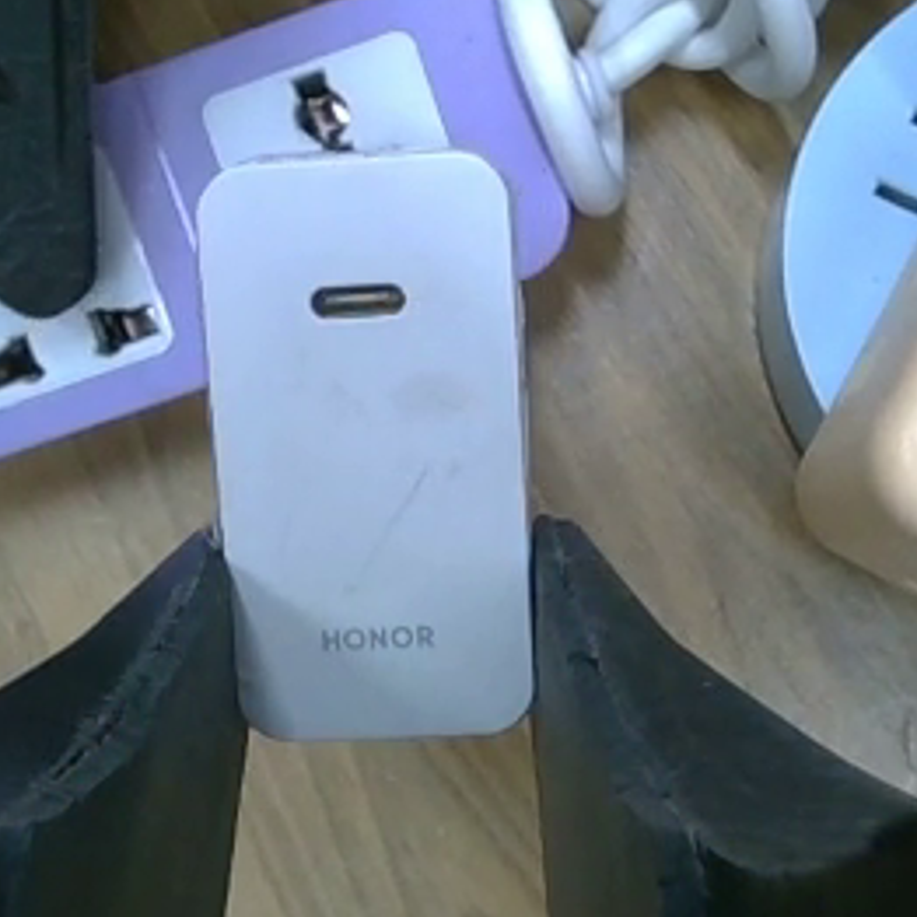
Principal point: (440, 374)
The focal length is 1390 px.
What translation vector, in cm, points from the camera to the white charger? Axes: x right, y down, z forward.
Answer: -0.8, -0.8, 12.9
